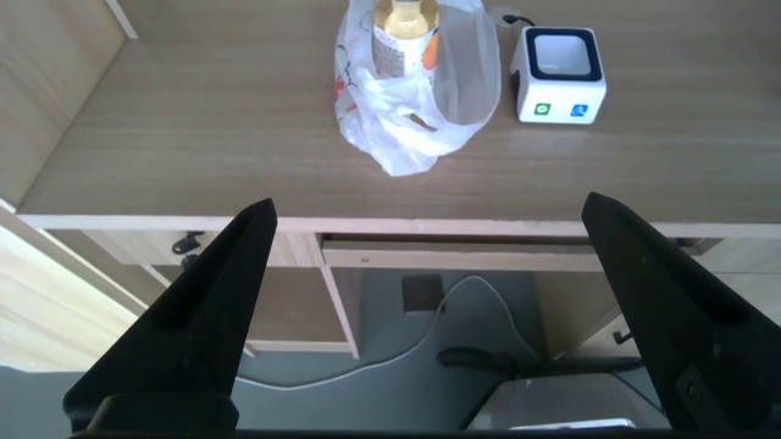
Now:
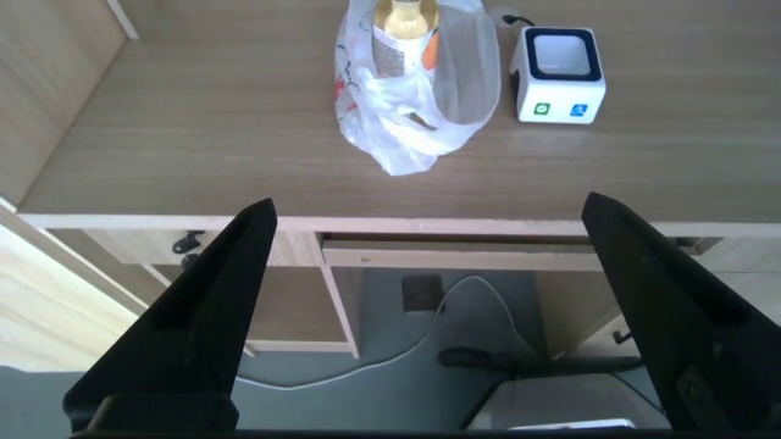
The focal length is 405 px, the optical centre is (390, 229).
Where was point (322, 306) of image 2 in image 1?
[322, 306]
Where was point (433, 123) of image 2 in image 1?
[433, 124]
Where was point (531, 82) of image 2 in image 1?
[531, 82]
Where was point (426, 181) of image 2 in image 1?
[426, 181]
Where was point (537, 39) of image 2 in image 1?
[538, 39]
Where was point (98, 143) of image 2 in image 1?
[97, 143]
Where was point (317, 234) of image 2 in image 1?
[317, 235]
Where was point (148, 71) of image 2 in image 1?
[147, 71]
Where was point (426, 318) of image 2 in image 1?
[426, 319]
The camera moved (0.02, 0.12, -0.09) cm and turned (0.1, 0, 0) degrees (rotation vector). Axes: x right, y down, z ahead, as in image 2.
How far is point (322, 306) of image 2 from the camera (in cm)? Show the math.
Match in image 1: (322, 306)
Lens distortion: small
With the camera's turn undone = (322, 306) rotated by (-0.1, 0, 0) degrees = (322, 307)
Parallax in y = 307 - 306 = 1 px, too small to triangulate
Depth: about 102.2 cm
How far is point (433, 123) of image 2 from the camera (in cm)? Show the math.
Match in image 1: (433, 124)
Lens distortion: small
With the camera's turn undone = (433, 124) rotated by (-0.1, 0, 0) degrees = (433, 125)
Parallax in y = 125 - 123 = 2 px, too small to triangulate
Depth: about 39.8 cm
